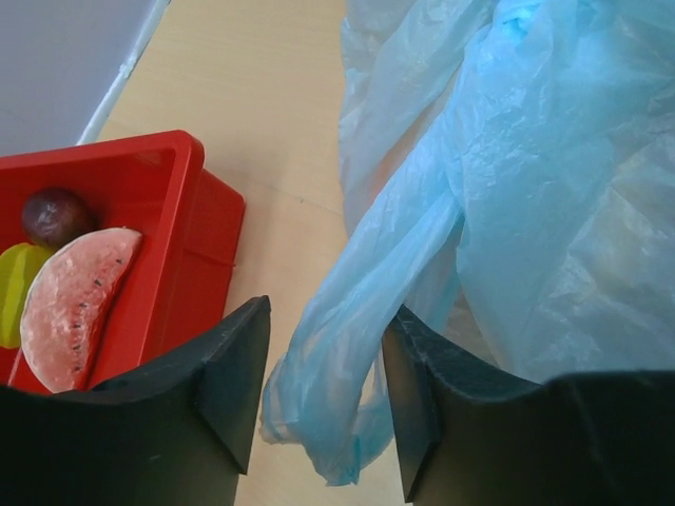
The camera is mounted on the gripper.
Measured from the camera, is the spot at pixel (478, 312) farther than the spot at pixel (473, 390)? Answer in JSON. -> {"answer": true}
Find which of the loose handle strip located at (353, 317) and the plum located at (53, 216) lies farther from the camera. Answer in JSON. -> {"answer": "plum"}
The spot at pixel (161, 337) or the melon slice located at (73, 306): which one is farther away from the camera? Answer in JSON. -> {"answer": "melon slice located at (73, 306)"}
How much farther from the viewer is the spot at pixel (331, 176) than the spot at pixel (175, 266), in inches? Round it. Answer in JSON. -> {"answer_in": 2}
